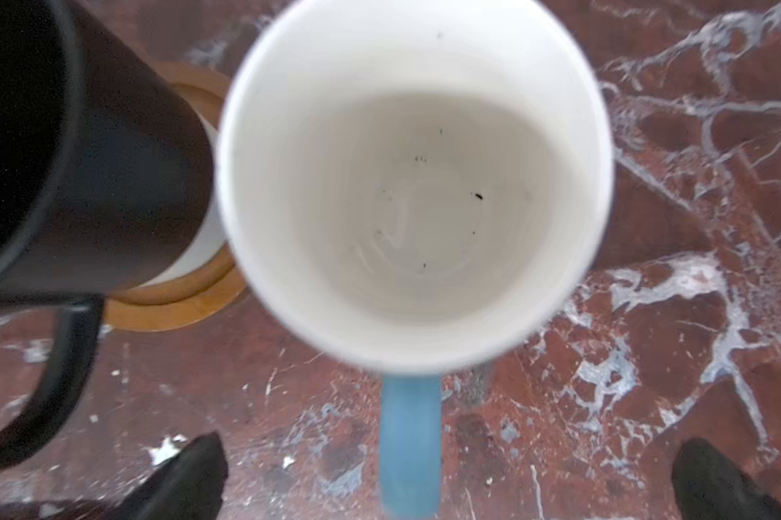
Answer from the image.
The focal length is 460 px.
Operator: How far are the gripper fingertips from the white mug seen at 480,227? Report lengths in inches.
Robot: 4.3
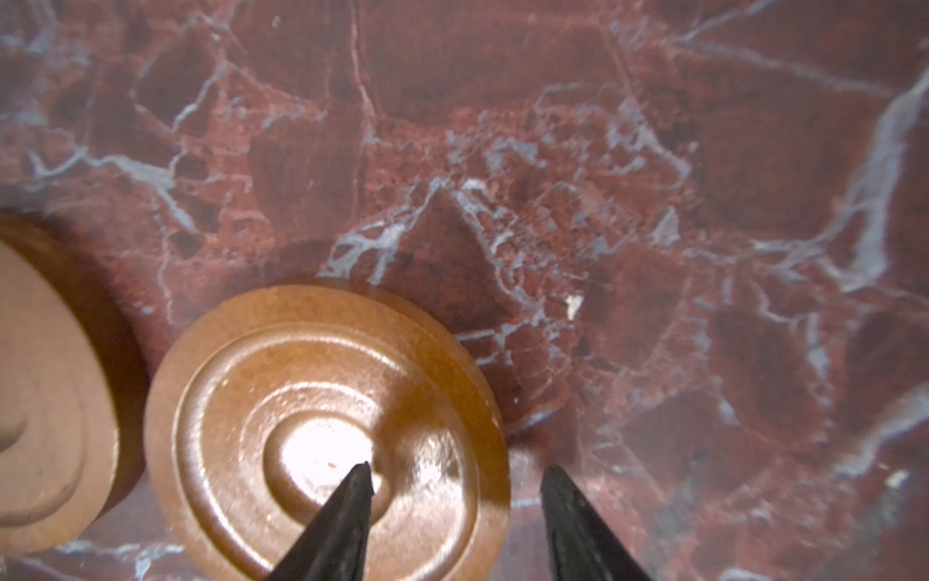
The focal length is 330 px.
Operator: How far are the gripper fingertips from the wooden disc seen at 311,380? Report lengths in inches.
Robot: 1.9
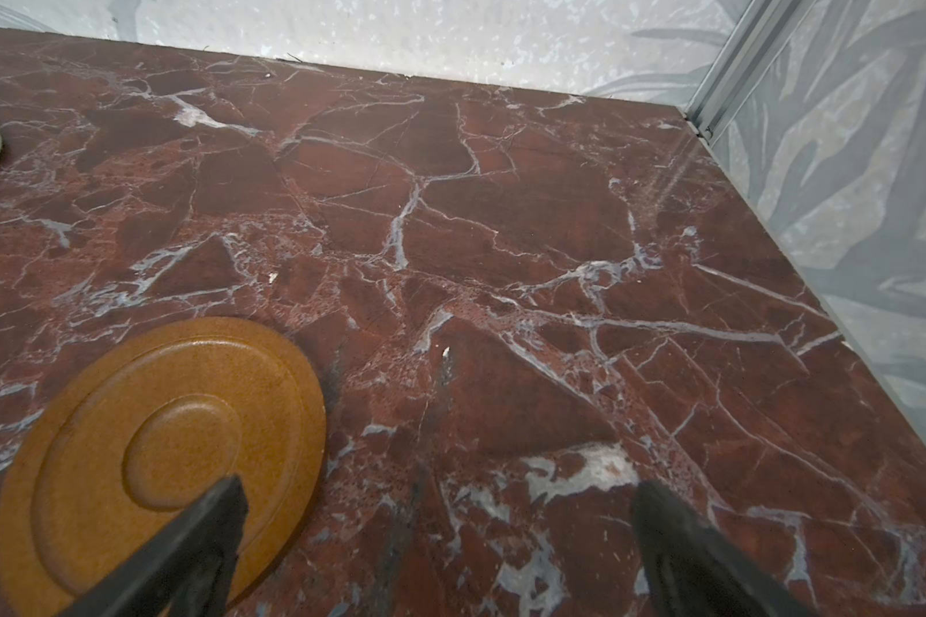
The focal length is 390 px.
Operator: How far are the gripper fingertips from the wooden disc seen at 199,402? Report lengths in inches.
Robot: 4.6
